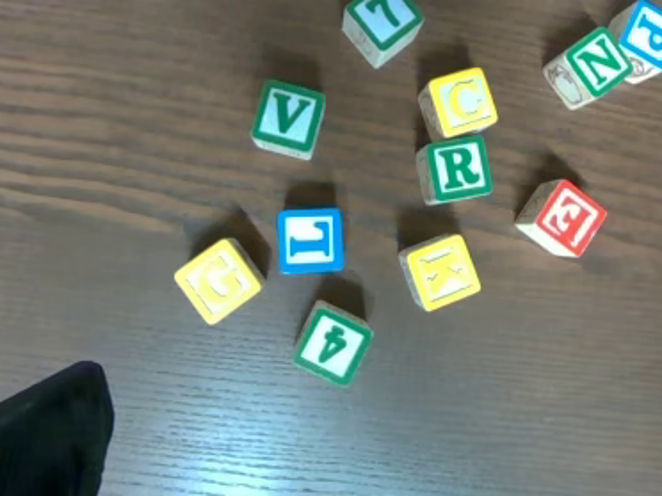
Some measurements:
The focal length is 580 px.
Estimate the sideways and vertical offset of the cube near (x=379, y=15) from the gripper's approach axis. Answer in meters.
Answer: Left 0.004 m and up 0.025 m.
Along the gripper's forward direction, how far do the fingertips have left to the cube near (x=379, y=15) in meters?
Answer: ~0.228 m.
